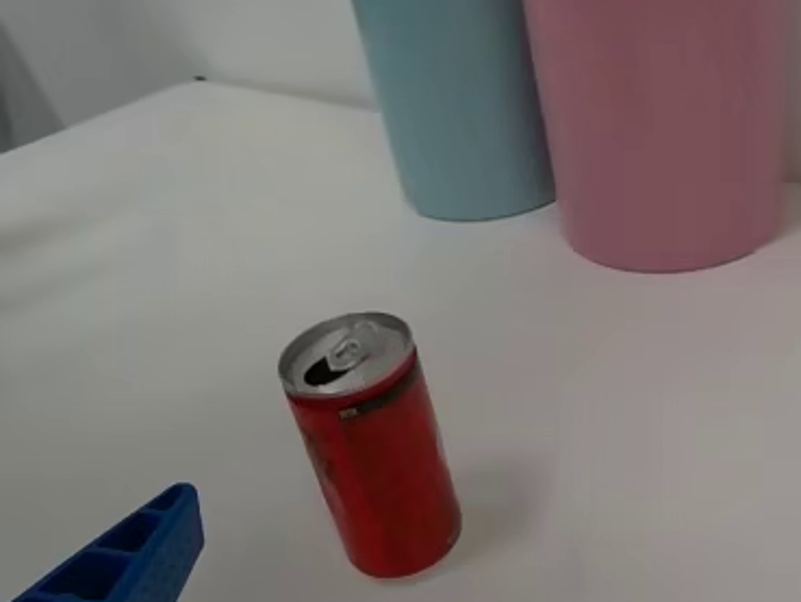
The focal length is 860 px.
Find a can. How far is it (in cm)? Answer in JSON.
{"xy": [374, 442], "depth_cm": 31.7}
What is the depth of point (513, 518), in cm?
37.4
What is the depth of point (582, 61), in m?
0.479
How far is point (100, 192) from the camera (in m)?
0.821
